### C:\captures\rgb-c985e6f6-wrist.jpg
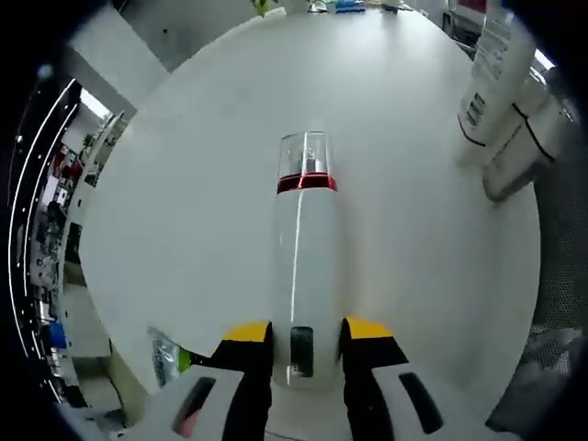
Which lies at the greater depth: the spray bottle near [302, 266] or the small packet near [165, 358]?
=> The small packet
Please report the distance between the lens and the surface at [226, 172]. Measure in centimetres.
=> ~18.4 cm
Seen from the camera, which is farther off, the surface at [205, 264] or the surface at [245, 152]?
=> The surface at [245, 152]
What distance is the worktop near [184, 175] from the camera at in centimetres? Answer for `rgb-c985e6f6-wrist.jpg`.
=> ~20.6 cm
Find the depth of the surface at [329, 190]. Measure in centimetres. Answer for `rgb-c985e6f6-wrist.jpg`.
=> ~11.1 cm
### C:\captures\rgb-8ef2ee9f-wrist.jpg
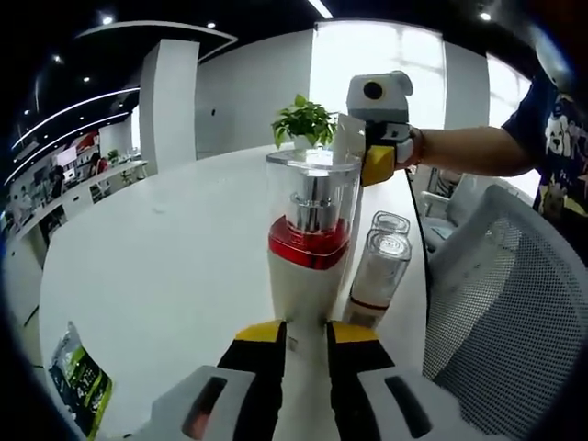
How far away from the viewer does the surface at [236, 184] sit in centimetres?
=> ~57.5 cm
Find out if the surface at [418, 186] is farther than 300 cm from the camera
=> No
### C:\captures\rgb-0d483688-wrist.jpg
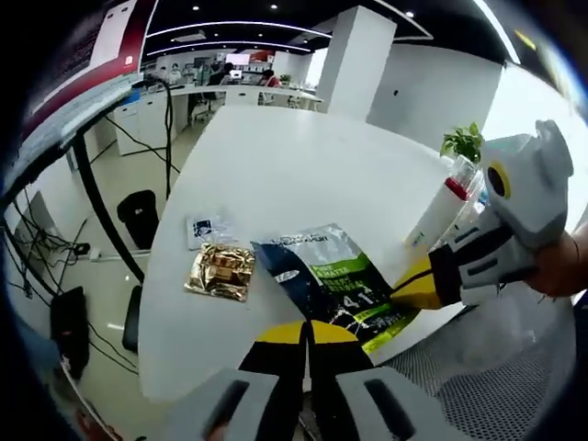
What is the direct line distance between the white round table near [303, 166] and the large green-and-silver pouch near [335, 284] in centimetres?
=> ~28.9 cm
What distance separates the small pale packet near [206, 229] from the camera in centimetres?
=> ~21.7 cm
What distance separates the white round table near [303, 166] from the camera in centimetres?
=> ~38.7 cm
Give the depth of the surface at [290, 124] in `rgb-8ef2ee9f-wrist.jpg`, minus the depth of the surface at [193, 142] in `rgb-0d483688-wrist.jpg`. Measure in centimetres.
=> -111.9 cm
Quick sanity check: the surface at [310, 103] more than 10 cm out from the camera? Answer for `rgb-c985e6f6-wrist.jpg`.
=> Yes
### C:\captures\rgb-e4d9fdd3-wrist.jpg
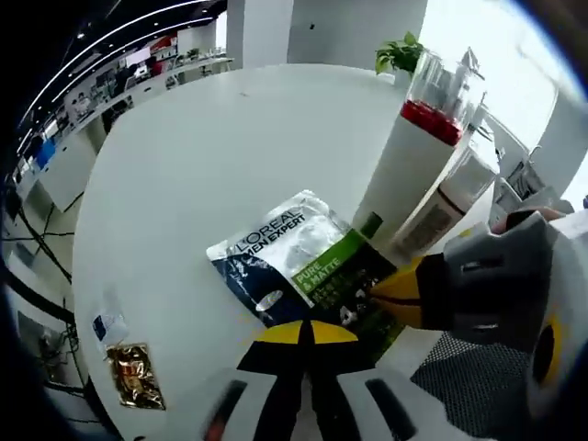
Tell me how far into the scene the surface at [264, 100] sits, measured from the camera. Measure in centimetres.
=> ~36.7 cm
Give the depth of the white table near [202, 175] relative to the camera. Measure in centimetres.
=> ~20.9 cm
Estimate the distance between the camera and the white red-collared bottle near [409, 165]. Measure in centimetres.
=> ~9.8 cm
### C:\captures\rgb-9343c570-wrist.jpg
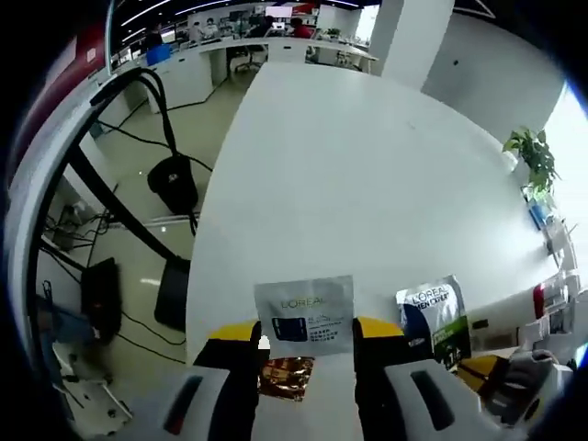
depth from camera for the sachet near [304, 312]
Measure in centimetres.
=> ~11.1 cm
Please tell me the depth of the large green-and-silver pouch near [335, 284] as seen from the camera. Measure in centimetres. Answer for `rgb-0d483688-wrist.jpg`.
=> ~16.3 cm
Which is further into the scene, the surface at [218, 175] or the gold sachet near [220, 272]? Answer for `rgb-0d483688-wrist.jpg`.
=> The surface at [218, 175]
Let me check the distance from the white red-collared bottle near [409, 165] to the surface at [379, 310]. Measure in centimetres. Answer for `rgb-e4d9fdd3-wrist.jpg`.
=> ~10.7 cm
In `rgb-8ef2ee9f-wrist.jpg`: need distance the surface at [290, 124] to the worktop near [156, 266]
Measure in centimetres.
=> ~100.0 cm
